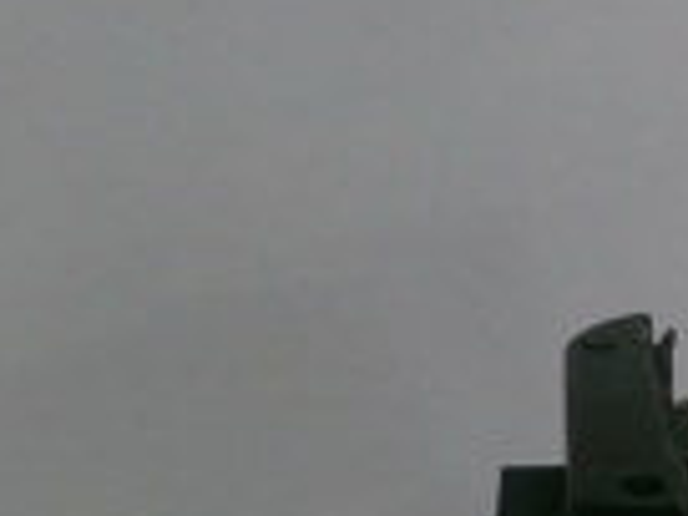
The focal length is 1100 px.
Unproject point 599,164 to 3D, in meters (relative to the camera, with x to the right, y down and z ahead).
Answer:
(0.040, -0.015, 0.168)

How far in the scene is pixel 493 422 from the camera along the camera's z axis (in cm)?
15.3

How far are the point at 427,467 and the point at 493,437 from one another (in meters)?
0.010

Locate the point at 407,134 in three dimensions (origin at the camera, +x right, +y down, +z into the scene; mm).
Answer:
(10, -19, 173)

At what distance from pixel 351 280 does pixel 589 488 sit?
8.7 cm

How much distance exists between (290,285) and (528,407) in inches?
1.52

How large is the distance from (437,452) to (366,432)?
0.40 inches

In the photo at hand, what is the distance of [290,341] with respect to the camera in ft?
0.525

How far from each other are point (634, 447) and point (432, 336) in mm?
77

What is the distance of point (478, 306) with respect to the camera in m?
0.160

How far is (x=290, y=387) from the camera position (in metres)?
0.157

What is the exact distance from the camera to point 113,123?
17.6 centimetres

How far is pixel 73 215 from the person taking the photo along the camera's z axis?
0.171m

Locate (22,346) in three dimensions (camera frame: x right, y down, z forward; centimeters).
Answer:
(-4.3, 1.3, 16.2)

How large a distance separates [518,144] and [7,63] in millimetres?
78

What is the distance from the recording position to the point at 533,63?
0.580ft

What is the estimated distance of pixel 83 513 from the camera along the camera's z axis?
0.152 meters

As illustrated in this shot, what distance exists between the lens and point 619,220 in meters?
0.164
